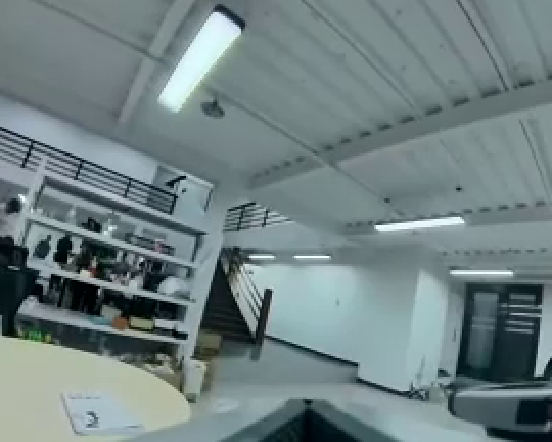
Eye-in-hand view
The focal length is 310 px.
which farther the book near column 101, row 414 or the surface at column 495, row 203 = The surface at column 495, row 203
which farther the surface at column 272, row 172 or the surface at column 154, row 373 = The surface at column 272, row 172
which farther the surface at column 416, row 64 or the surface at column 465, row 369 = The surface at column 465, row 369
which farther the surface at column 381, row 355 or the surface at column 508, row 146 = The surface at column 381, row 355
